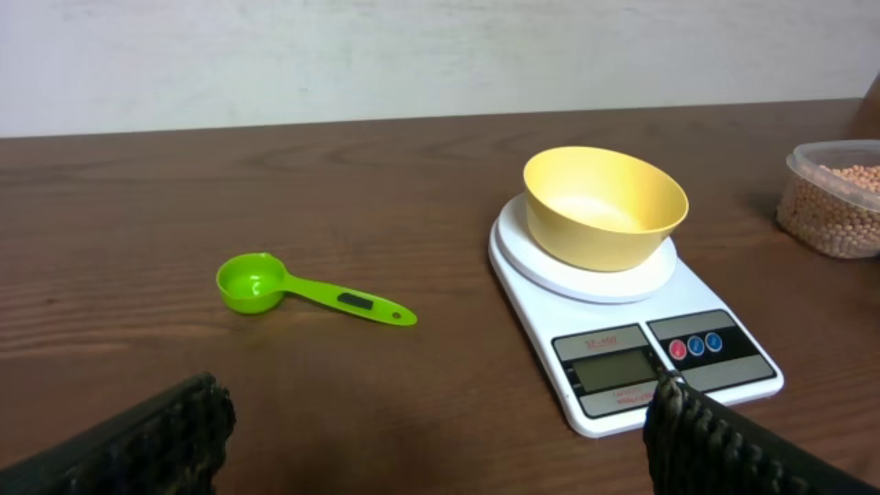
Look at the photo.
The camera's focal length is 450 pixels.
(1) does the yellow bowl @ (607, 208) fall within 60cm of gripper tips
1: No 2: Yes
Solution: 2
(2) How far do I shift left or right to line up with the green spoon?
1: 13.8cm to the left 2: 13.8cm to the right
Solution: 1
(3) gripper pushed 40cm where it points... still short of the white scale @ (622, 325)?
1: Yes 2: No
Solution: 2
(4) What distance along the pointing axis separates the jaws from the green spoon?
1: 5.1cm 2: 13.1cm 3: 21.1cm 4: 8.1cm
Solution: 3
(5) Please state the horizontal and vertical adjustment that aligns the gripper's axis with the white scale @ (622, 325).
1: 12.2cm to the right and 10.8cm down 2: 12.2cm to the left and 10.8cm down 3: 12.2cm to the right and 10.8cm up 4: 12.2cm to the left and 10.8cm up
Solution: 1
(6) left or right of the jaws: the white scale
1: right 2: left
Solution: 1
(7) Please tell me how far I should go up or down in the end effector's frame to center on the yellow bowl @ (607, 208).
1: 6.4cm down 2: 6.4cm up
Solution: 1
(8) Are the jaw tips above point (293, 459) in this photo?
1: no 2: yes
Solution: 2
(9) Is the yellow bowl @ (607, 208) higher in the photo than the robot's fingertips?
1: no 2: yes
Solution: 2
